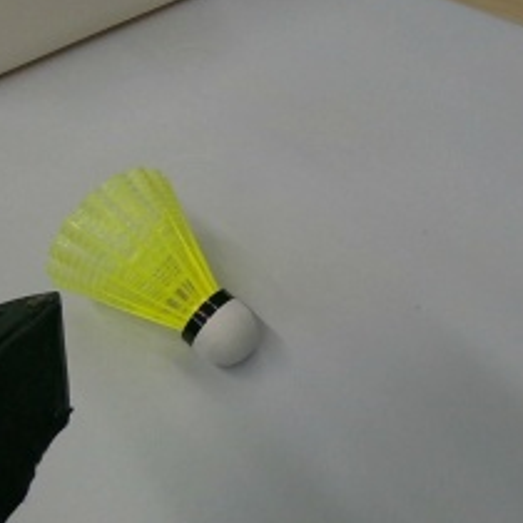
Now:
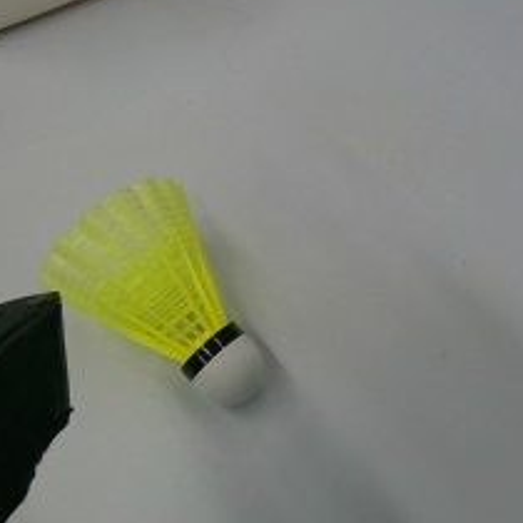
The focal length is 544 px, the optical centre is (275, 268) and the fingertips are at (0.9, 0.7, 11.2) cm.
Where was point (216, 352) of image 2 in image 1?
[212, 313]
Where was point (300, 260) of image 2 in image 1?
[278, 242]
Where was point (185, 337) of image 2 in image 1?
[182, 304]
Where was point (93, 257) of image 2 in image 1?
[95, 235]
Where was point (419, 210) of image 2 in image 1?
[382, 193]
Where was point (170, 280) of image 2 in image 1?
[166, 251]
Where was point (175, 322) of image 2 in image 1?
[173, 289]
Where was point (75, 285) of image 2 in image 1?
[80, 263]
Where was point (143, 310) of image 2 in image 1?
[142, 281]
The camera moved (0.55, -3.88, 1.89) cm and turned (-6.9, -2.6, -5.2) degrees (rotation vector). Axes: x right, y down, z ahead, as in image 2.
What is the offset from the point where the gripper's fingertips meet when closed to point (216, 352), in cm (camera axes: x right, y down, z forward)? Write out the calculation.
In image 1: (212, 313)
Lens distortion: small
With the camera's turn undone = (212, 313) rotated by (6.9, 2.6, 5.2) degrees = (236, 243)
Parallax in y = 243 − 352 = -109 px
Pixels from centre = 243 − 268 = -25 px
Depth = (focal length × move down − pixels from centre × move ahead) ÷ parallax = (544 × (-3.88) − (-25) × 1.89) ÷ (-109) = (-2110.72 − (-47.25)) ÷ (-109) = -2063.47 ÷ (-109) = 18.9 cm
Right of the camera = (x − centre x) × depth ÷ focal length = (216 − 275) × 18.9 ÷ 544 = -2.0 cm
Down from the camera = (y − centre y) × depth ÷ focal length = (352 − 268) × 18.9 ÷ 544 = 2.9 cm
From the fingertips = (right, down, depth) − fingertips = (-2.0, 2.9, 18.9) − (0.9, 0.7, 11.2) = (-2.9, 2.2, 7.7) cm
Between the fingers? no
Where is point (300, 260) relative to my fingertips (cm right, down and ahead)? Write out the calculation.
In image 1: (278, 242)
Lens distortion: small
With the camera's turn undone = (278, 242) rotated by (6.9, 2.6, 5.2) degrees = (308, 177)
Parallax in y = 177 − 260 = -83 px
Pixels from centre = 177 − 268 = -91 px
Depth = (focal length × move down − pixels from centre × move ahead) ÷ parallax = (544 × (-3.88) − (-91) × 1.89) ÷ (-83) = (-2110.72 − (-171.99)) ÷ (-83) = -1938.73 ÷ (-83) = 23.4 cm
Right of the camera = (x − centre x) × depth ÷ focal length = (300 − 275) × 23.4 ÷ 544 = 1.1 cm
Down from the camera = (y − centre y) × depth ÷ focal length = (260 − 268) × 23.4 ÷ 544 = -0.3 cm
From the fingertips = (right, down, depth) − fingertips = (1.1, -0.3, 23.4) − (0.9, 0.7, 11.2) = (0.2, -1.0, 12.2) cm
Between the fingers? no
